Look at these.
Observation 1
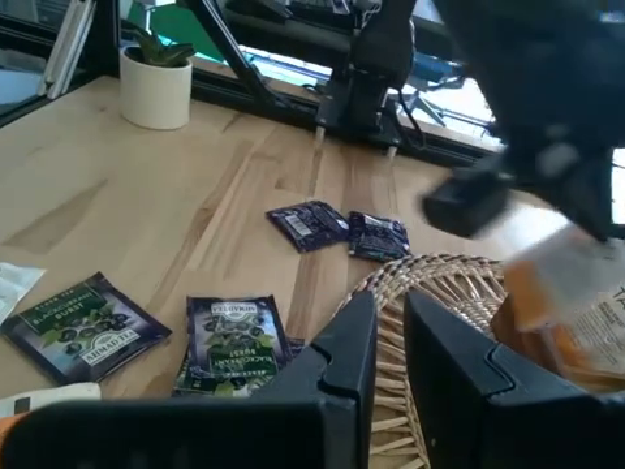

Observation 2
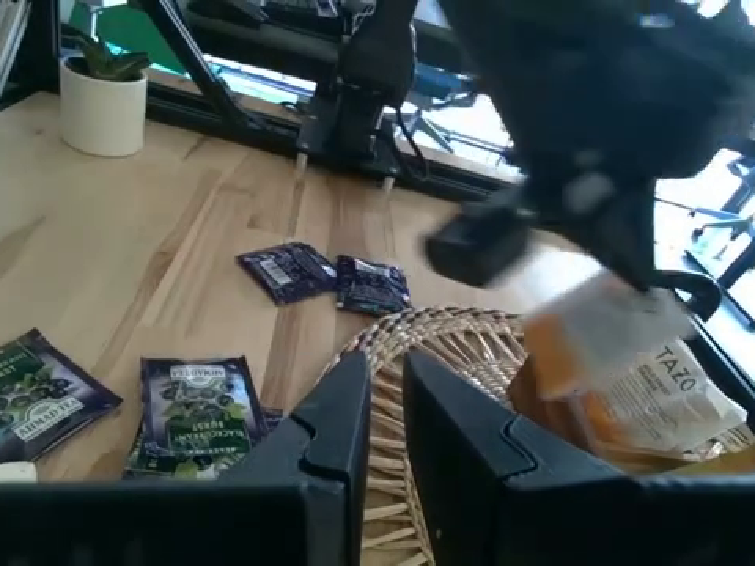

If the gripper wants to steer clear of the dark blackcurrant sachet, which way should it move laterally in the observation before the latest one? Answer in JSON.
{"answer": "right"}
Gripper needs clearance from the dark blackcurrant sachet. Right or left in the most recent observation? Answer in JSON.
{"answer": "right"}
